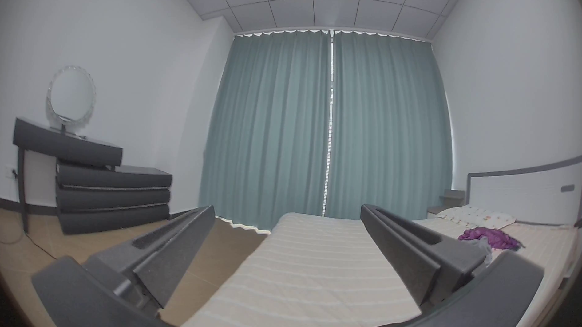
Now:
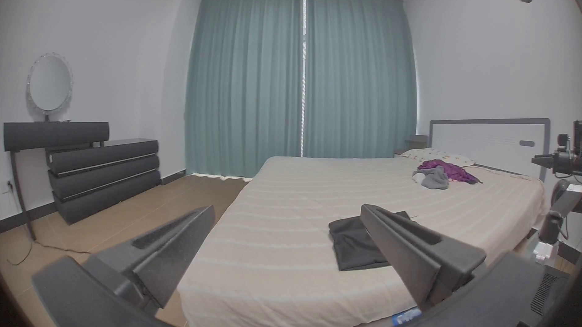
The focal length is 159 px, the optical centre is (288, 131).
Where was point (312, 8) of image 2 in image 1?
[340, 54]
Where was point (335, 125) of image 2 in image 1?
[362, 180]
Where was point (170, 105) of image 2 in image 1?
[190, 142]
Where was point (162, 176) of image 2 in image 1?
[171, 212]
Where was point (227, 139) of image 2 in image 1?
[244, 186]
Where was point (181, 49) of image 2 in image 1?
[208, 87]
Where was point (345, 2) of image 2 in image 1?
[373, 48]
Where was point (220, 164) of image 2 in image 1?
[233, 211]
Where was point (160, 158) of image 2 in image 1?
[171, 193]
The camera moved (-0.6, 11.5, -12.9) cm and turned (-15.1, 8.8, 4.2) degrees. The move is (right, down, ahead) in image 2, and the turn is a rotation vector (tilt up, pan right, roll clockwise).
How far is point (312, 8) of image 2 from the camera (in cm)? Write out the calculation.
Match in image 1: (340, 54)
Lens distortion: too large to triangulate
Estimated depth ~ 189.0 cm
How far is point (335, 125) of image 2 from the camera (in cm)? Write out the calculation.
Match in image 1: (362, 180)
Lens distortion: too large to triangulate
Estimated depth ~ 195.8 cm
